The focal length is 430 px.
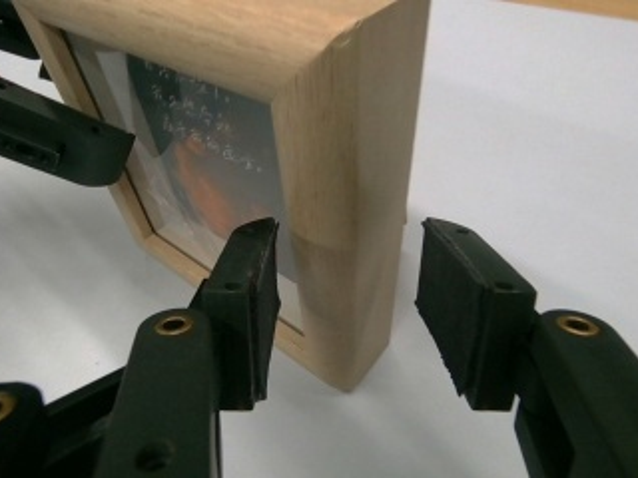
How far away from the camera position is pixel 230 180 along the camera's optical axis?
0.116 meters

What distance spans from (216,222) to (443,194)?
0.110 m

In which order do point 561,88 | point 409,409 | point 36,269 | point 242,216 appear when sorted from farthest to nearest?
point 561,88, point 36,269, point 409,409, point 242,216

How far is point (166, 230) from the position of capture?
18.2cm

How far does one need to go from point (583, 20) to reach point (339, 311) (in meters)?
0.289

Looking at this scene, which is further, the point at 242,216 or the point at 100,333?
the point at 100,333

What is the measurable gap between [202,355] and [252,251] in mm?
27

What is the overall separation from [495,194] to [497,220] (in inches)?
0.62

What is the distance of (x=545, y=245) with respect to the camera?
7.05 inches

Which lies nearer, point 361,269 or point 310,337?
point 361,269

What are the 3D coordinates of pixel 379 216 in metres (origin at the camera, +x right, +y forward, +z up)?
(0.013, 0.094, 0.005)

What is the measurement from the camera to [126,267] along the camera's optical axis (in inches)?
7.89

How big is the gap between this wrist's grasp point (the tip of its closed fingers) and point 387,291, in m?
0.018

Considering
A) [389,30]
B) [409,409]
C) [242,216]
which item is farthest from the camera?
[409,409]

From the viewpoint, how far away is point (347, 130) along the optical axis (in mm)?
73

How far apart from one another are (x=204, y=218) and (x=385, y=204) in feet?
0.265

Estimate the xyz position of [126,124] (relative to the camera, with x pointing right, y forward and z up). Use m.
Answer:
(-0.062, 0.139, 0.037)

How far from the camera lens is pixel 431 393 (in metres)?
0.148

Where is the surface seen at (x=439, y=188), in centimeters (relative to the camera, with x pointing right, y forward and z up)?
(5.7, 20.6, 2.4)

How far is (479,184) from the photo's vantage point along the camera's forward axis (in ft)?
0.670

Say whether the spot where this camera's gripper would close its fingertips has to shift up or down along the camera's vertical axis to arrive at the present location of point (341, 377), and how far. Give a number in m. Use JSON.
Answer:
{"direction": "down", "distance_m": 0.039}

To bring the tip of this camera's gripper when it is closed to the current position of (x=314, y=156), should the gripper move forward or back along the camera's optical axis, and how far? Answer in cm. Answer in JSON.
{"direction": "back", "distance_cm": 3.5}

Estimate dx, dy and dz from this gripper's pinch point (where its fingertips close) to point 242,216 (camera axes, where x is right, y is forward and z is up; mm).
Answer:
(-29, 12, 13)

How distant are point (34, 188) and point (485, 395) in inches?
10.13

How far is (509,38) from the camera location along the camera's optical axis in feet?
0.911

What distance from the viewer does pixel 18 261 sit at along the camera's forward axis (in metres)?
0.210

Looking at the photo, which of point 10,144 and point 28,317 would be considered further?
point 28,317
